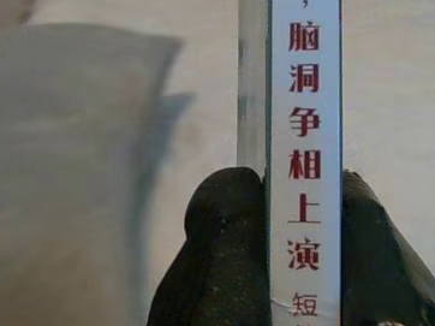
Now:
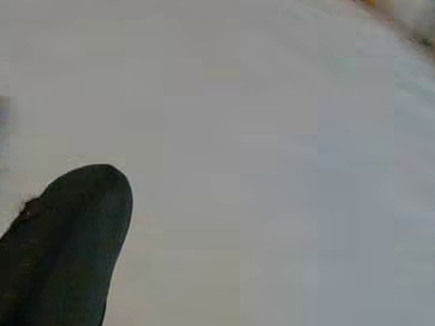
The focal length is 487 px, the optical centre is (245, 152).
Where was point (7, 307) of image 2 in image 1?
on the gripper
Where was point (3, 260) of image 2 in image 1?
on the gripper
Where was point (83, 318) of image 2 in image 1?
on the gripper
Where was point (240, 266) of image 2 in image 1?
out of view
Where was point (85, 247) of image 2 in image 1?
on the gripper
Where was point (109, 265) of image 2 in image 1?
on the gripper
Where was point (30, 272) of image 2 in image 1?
on the gripper
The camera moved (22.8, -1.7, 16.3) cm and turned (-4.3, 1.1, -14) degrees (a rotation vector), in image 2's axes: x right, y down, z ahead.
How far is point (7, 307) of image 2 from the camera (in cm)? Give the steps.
In image 1: it moves with the camera, so can't triangulate
Depth by eye ≈ 5.9 cm
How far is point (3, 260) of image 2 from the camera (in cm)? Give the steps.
In image 1: it moves with the camera, so can't triangulate
Depth by eye ≈ 6.6 cm
